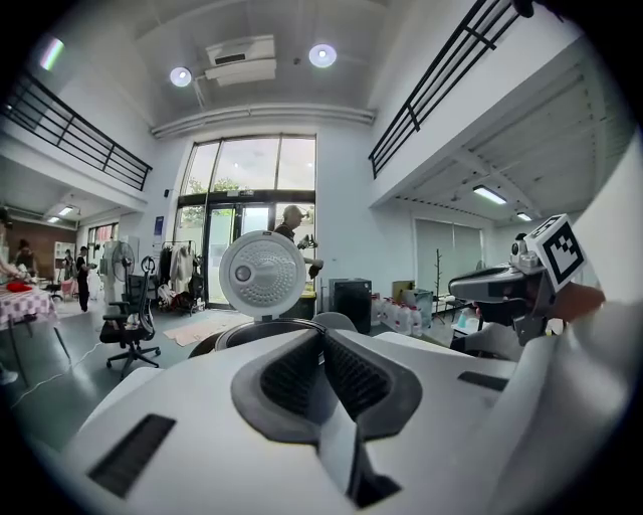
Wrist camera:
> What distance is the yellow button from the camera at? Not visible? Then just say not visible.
not visible
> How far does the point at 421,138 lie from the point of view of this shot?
1.60 meters
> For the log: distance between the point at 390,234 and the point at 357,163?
2.05 meters
